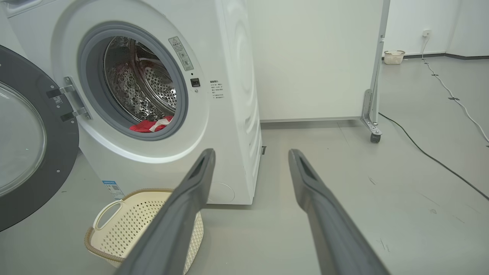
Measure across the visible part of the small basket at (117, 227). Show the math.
Physical span ~ 22.9 cm
Edges: (97, 256), (145, 189)
Span in the image = sqrt((145 - 97)**2 + (256 - 189)**2) = 82 px
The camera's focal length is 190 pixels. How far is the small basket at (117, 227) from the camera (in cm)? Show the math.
Distance from the camera = focal length * physical span / span in the image = 190 * 22.9 / 82 = 53.1 cm
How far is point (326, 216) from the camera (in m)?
0.070
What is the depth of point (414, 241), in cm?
48.7
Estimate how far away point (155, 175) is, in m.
0.645
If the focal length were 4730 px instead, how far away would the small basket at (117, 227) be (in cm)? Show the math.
Distance from the camera = focal length * physical span / span in the image = 4730 * 22.9 / 82 = 1320.9 cm
